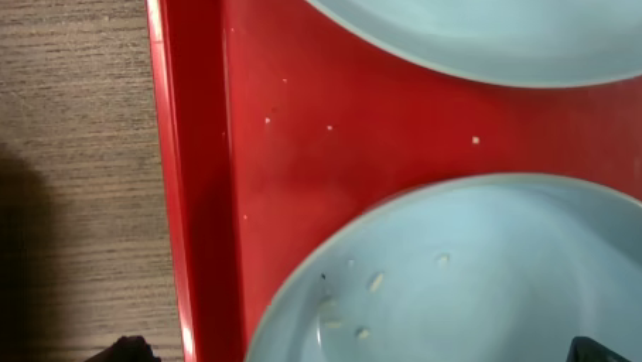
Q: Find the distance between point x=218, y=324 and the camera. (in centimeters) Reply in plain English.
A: Point x=218, y=324 lies at roughly 14.3 cm from the camera.
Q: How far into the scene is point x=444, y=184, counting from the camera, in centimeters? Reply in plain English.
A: Point x=444, y=184 has a depth from the camera of 13.6 cm.
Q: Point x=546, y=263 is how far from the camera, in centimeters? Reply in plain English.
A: Point x=546, y=263 appears at a camera distance of 13.6 cm.
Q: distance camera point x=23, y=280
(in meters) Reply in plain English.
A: Seen from the camera, point x=23, y=280 lies at a depth of 0.155 m.
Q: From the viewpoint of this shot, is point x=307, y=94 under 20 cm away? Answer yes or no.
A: Yes.
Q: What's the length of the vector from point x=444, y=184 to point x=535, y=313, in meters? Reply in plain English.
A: Straight-line distance, point x=444, y=184 to point x=535, y=313: 0.053 m.
